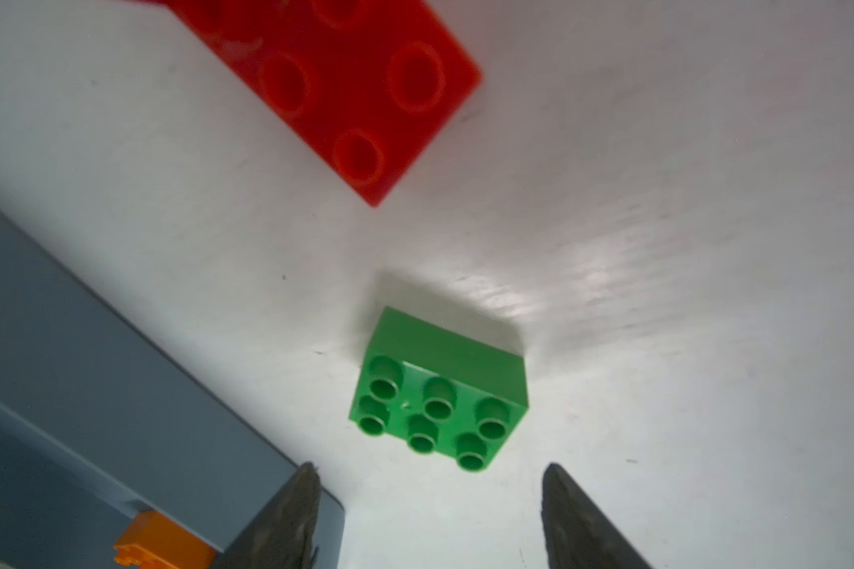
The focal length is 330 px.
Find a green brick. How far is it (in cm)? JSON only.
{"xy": [440, 389], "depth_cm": 9.2}
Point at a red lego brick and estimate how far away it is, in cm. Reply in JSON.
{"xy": [357, 65], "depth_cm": 5.7}
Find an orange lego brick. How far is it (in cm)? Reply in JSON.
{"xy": [158, 546], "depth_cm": 20.3}
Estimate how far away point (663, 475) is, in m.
0.13
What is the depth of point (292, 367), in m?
0.13
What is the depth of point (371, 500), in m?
0.17
